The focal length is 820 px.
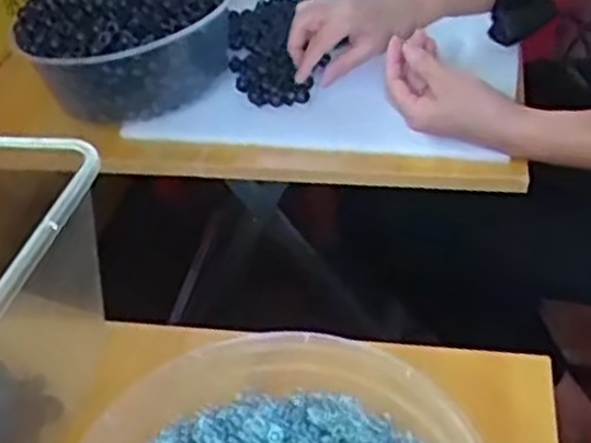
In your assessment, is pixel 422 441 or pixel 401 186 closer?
pixel 422 441

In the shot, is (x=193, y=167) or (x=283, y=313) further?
(x=283, y=313)

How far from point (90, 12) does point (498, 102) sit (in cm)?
40.8

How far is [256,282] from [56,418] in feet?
2.10

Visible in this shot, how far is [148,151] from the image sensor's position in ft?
2.68

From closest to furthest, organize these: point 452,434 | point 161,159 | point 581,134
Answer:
point 452,434
point 581,134
point 161,159

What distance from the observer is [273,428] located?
17.34 inches

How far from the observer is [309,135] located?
784mm

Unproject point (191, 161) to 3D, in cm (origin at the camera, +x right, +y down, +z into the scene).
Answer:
(-10.0, -5.7, 78.2)

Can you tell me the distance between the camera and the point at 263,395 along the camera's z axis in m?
0.48

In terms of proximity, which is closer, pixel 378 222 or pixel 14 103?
pixel 378 222

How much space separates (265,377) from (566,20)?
0.55m

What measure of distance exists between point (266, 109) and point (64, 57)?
19.9cm

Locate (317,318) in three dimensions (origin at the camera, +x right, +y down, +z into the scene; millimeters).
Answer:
(29, 130, 1112)

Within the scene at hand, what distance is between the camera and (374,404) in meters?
0.47

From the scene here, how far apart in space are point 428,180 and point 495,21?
205mm

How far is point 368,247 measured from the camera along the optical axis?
823 mm

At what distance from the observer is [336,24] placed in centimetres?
80.4

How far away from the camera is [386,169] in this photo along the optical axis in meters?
0.73

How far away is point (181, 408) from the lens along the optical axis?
47.0 centimetres

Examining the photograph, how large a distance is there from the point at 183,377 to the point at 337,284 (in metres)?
0.60

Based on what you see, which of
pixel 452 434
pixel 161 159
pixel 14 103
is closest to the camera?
pixel 452 434

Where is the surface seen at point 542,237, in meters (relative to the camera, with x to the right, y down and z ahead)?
(0.234, 0.015, 0.794)
